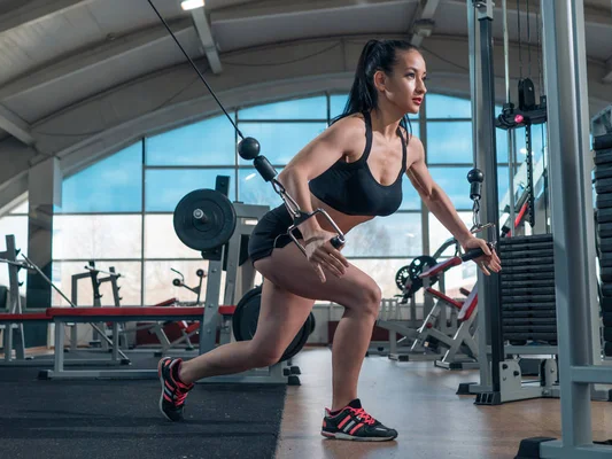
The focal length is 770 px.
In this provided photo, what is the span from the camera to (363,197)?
6.06 feet

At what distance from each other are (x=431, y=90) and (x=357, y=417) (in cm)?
1006

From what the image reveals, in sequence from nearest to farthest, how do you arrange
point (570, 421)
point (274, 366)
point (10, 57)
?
point (570, 421) < point (274, 366) < point (10, 57)

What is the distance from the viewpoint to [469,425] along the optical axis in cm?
221

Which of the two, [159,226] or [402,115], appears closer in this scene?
[402,115]

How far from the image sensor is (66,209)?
37.3ft

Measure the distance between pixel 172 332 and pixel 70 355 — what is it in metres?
3.50

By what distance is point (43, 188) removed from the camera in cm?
1103

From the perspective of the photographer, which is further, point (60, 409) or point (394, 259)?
point (394, 259)

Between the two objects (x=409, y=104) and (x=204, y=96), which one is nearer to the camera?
(x=409, y=104)

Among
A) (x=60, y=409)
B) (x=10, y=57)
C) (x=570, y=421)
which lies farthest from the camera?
(x=10, y=57)

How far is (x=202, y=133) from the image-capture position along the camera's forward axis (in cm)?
1138

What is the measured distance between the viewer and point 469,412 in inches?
99.8

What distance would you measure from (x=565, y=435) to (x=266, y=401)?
66.7 inches

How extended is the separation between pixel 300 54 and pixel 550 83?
9.81 m

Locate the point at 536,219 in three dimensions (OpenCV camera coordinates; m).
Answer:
(1.71, -0.07, 5.76)

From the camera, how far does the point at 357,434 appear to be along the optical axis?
75.0 inches

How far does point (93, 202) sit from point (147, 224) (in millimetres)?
888

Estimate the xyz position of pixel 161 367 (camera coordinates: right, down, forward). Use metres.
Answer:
(-0.43, 0.41, 2.27)

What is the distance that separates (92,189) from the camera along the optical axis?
1134 cm

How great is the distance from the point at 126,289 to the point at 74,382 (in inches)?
286

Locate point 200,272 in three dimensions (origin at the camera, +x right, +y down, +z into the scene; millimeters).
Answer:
(-1007, 410, 7370)

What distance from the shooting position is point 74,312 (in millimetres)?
4242
